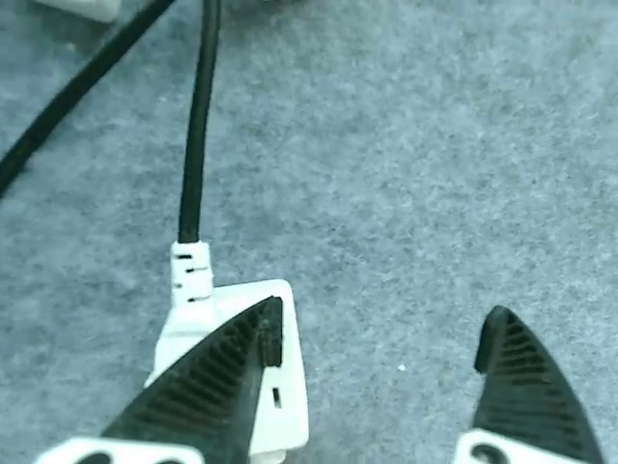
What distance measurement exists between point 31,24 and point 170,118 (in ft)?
0.151

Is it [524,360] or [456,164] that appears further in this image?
[456,164]

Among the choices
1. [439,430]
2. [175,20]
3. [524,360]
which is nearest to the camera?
[524,360]

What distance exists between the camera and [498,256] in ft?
0.496

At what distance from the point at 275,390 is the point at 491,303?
8.0 cm

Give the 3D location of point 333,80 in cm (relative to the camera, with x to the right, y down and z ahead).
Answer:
(0.5, -4.8, 13.8)

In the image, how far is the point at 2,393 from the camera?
131mm

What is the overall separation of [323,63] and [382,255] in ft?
0.211

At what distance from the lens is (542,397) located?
3.40 inches

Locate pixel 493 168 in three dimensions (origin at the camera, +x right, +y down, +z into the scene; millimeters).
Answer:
(59, -22, 148)

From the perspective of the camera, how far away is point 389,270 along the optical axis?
0.145 metres

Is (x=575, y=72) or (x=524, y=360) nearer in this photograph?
(x=524, y=360)

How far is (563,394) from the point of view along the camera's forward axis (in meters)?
0.087

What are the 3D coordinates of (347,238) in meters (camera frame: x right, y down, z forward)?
(0.009, 0.002, 0.142)

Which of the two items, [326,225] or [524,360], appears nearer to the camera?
[524,360]

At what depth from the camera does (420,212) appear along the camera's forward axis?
0.145 metres

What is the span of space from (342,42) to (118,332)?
11.4 cm

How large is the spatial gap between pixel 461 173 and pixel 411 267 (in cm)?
3.6

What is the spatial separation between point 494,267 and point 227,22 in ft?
0.386

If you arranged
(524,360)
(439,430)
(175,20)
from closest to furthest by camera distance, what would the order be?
(524,360) → (175,20) → (439,430)

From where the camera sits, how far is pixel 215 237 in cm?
13.6

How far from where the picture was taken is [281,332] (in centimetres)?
11.2

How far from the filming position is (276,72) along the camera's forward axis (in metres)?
0.135
